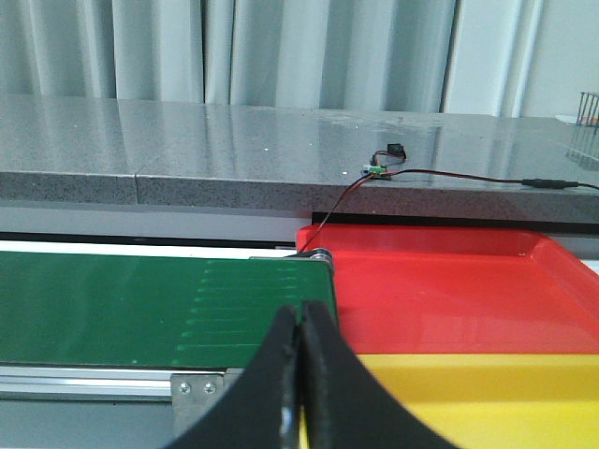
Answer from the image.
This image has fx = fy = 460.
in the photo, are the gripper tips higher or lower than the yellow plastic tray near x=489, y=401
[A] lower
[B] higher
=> B
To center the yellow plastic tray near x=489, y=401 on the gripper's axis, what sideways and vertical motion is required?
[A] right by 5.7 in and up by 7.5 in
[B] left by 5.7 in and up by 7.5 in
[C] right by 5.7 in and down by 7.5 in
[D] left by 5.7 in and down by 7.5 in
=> C
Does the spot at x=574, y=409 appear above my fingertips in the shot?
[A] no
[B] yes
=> A
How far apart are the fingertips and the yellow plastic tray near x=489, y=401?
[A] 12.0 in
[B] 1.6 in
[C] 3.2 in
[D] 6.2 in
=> A
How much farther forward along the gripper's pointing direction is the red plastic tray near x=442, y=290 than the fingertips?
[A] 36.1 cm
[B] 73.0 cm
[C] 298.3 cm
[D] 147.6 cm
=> A
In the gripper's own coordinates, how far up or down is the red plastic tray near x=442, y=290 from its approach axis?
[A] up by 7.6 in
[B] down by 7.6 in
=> B
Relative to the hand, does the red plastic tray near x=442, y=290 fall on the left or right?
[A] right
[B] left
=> A
